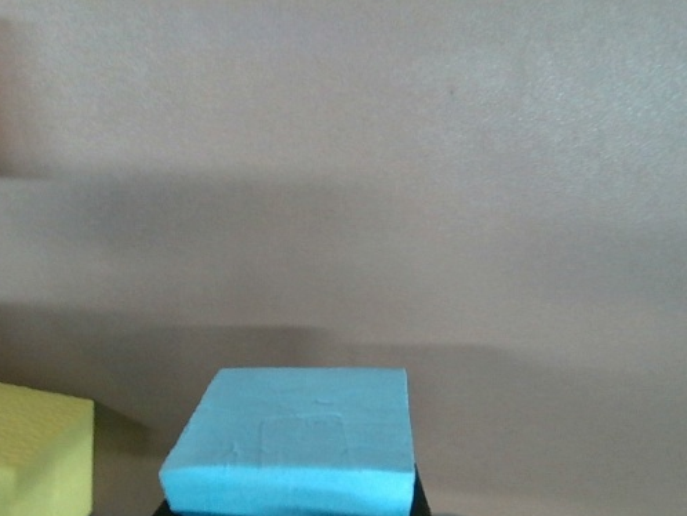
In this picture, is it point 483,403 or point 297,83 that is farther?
point 483,403

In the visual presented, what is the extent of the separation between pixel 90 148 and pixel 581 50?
201 mm

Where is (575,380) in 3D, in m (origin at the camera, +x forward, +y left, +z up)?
(0.232, -0.102, -0.054)

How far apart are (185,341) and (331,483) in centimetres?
14.3

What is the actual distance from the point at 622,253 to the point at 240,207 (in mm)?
160

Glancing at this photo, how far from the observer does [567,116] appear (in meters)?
0.21

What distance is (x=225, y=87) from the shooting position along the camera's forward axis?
0.22 m

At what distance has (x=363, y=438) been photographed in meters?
0.13

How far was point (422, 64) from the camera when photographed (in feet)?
0.69

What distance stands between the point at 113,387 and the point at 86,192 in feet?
0.30

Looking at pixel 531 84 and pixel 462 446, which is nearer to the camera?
pixel 531 84

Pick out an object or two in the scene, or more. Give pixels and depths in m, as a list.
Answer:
- blue block (294, 484): 0.116 m

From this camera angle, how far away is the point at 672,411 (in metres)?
0.23

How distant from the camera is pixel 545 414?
236mm

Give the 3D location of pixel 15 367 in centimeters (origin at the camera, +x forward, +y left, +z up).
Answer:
(24.8, 15.6, -5.2)

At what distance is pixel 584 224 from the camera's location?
22.0 cm

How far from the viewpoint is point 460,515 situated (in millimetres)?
248
